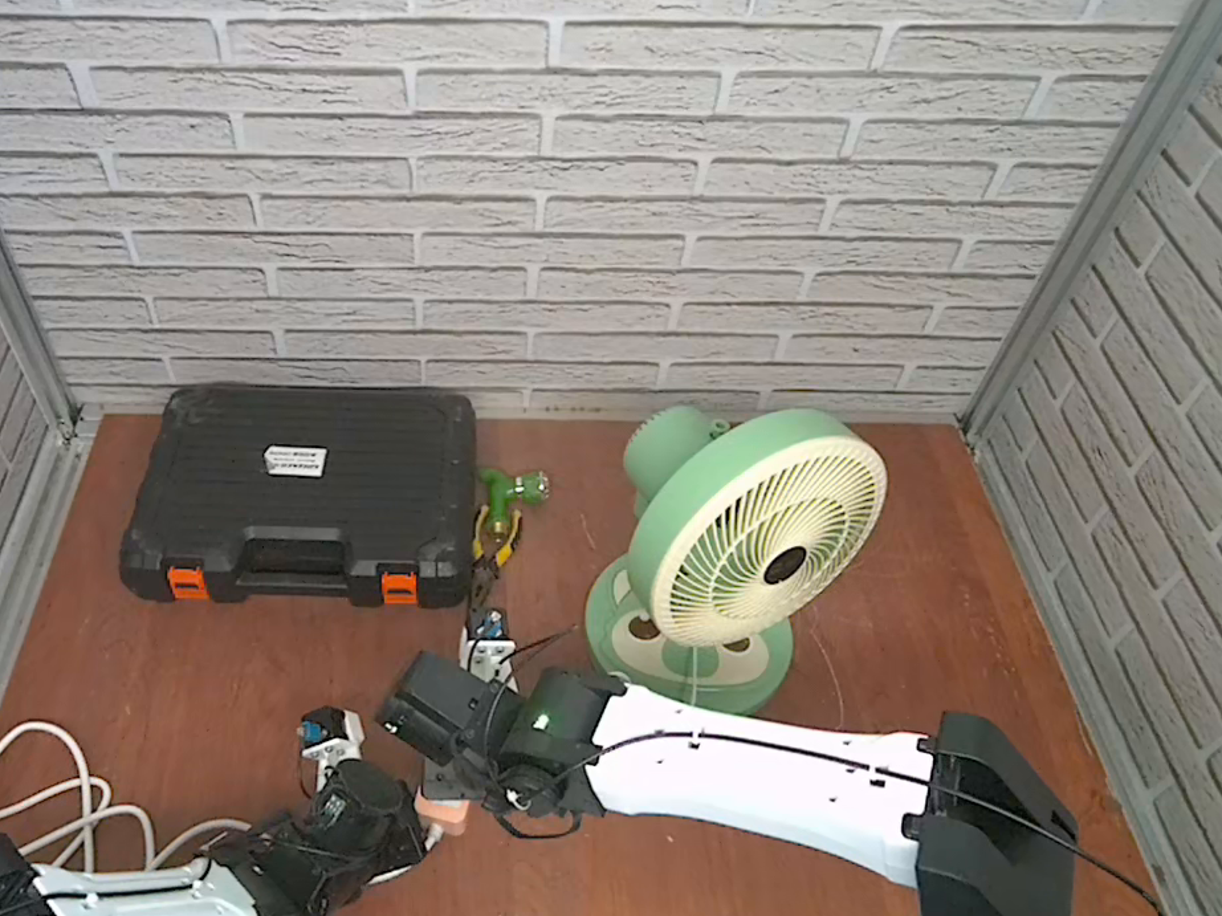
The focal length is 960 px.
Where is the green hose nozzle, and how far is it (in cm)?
(530, 489), 111.7 cm
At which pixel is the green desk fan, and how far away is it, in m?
(737, 536), 0.769 m
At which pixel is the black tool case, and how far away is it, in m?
(321, 493), 1.059 m
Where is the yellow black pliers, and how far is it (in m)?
(487, 564), 1.071 m
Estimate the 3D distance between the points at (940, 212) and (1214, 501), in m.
0.396
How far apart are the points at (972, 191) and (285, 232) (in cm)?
74.1
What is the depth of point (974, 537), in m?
1.119
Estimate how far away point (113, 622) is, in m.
1.033
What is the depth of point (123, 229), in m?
1.062
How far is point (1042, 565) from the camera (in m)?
1.144
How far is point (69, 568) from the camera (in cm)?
108.2
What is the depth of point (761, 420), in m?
0.778
